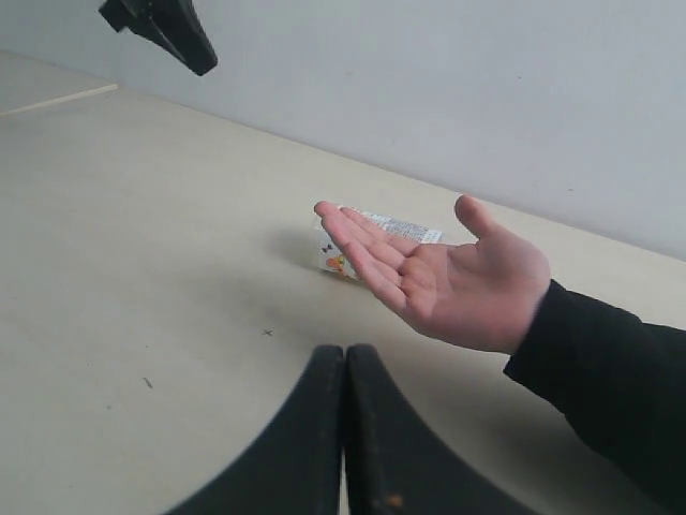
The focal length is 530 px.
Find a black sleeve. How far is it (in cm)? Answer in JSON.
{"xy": [611, 369], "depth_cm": 29.3}
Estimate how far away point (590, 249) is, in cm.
62.8
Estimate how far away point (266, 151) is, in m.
0.81
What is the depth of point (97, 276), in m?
0.53
